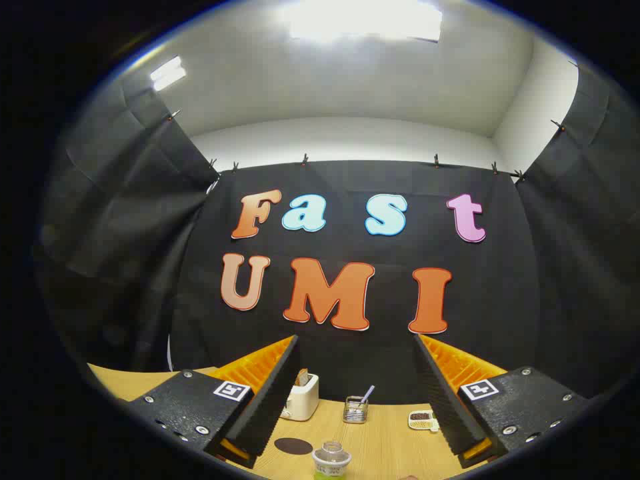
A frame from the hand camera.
Q1. Give me the difference in range between the spot at pixel (179,242) and the spot at pixel (509,293), the first being farther. A rough figure will do.
A1. 454 mm

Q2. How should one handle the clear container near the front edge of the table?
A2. Grip it gently and keep it upright.

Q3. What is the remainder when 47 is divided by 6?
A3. The remainder is 5.

Q4. please estimate depth for the white toaster near (301,400)
A rough figure will do.
A4. 425 mm

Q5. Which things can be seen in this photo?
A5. The view includes colourful letters on a black curtain, ceiling lights, two gripper fingers, and a wooden table holding a white appliance, a small holder, a dark round mat and a clear container.

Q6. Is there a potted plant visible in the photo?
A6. No, there is no potted plant visible.

